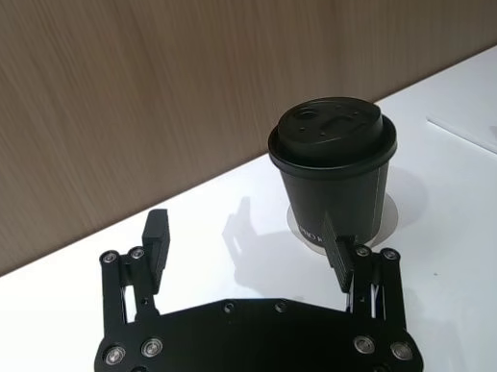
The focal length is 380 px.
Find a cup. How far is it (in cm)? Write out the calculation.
Position in the image: (331, 145)
Edges: (282, 176), (388, 165)
Size in pixels = √((388 − 282)² + (176 − 165)²) = 107 px
Actual size ≈ 6.7 cm
Distance from the camera = focal length × actual size ÷ size in pixels = 380 × 6.7 ÷ 107 = 23.8 cm
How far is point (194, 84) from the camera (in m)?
0.379
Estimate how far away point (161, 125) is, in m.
0.380
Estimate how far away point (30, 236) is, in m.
0.367
